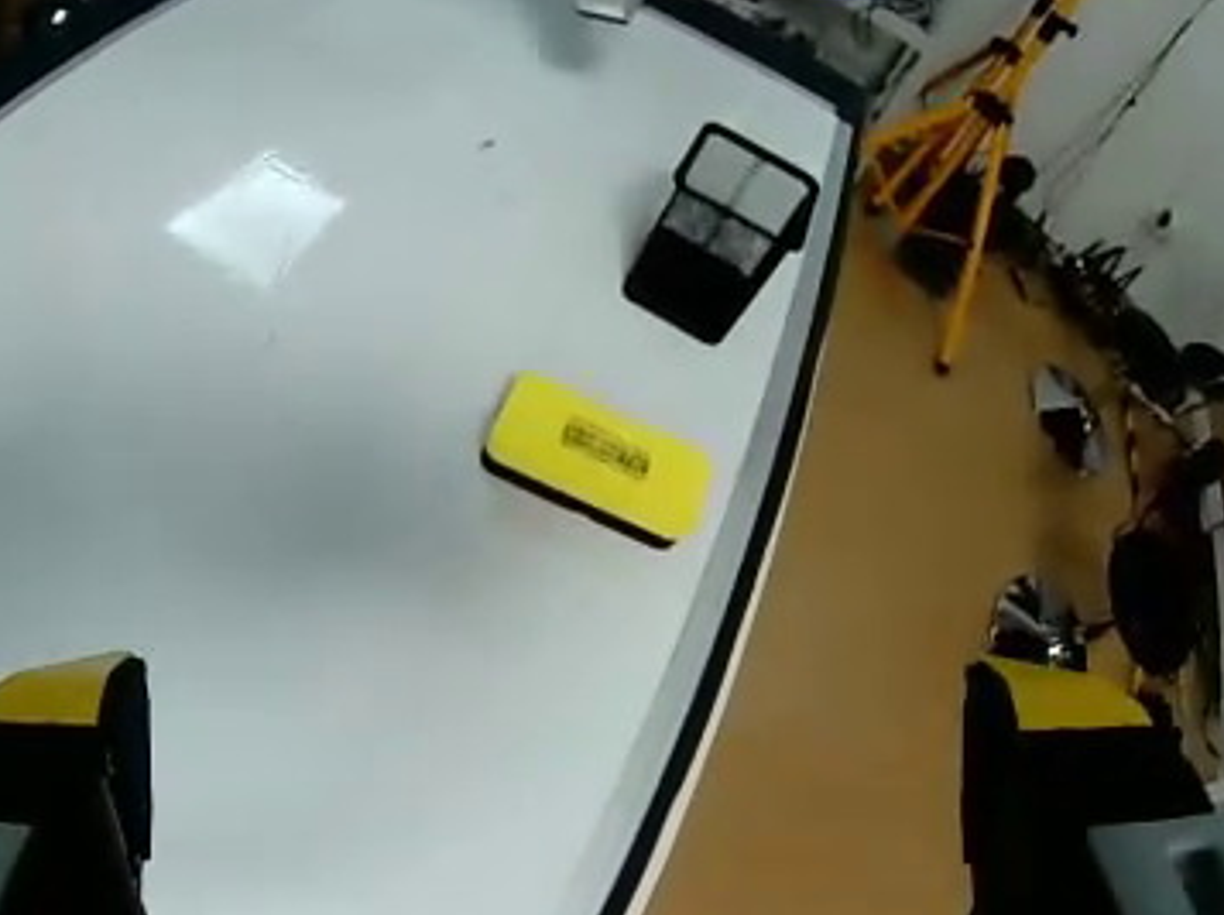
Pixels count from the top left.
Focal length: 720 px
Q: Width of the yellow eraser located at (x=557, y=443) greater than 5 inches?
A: no
